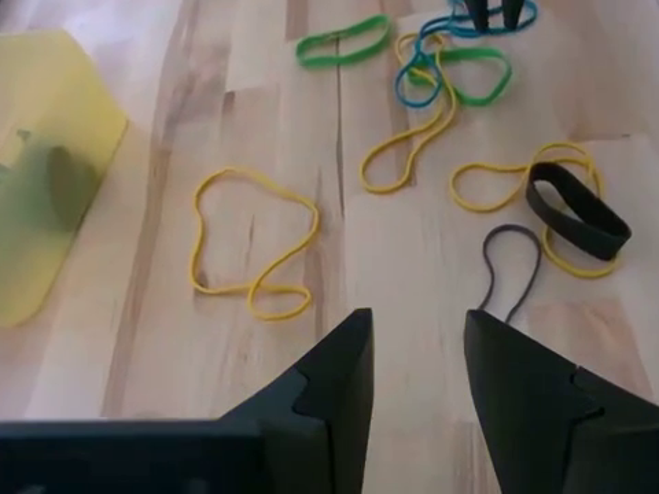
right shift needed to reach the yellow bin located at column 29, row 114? Nope.
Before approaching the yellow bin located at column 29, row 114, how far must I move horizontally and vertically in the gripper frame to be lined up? Left by 8.4 inches / up by 1.7 inches.
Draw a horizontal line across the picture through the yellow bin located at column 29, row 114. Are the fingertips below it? Yep.
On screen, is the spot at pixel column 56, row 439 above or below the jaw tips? Below.
